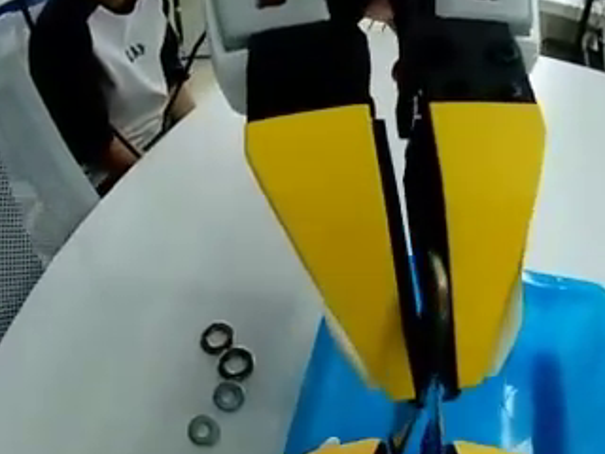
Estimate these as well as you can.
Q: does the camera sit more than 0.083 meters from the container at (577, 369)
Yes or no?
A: yes
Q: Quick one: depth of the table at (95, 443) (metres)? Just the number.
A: 0.165
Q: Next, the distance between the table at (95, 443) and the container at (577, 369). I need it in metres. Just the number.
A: 0.241
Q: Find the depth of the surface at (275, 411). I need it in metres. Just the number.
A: 0.172
